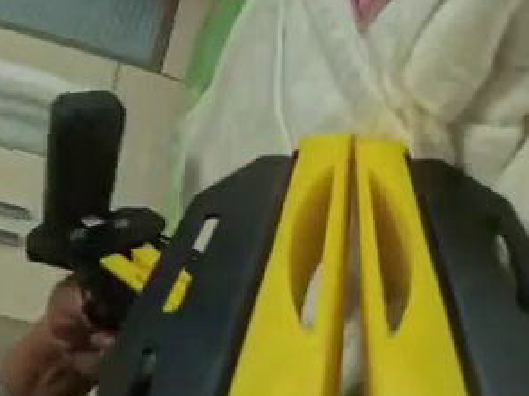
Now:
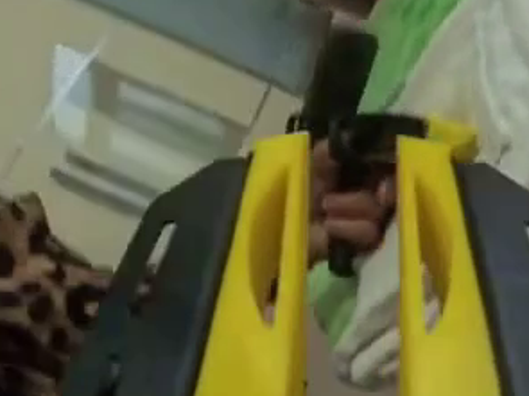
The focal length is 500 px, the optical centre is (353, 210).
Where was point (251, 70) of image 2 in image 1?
[99, 50]
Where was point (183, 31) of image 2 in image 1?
[22, 18]
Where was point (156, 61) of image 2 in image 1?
out of view
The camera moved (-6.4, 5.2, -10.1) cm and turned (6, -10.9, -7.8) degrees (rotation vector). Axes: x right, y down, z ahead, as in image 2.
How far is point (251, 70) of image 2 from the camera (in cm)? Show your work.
Same point in image 1: (99, 50)
Lens distortion: too large to triangulate
Estimated depth ≈ 134.3 cm
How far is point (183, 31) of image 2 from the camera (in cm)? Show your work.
Same point in image 1: (22, 18)
Lens distortion: too large to triangulate
Estimated depth ≈ 128.6 cm
